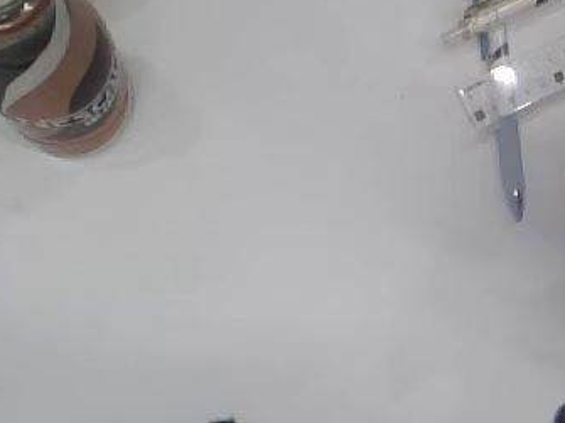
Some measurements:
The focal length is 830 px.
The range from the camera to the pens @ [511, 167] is 16.8 inches.
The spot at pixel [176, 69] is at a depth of 17.2 inches.
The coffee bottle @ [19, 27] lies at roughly 11.7 inches from the camera.
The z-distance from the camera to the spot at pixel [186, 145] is 16.9 inches.
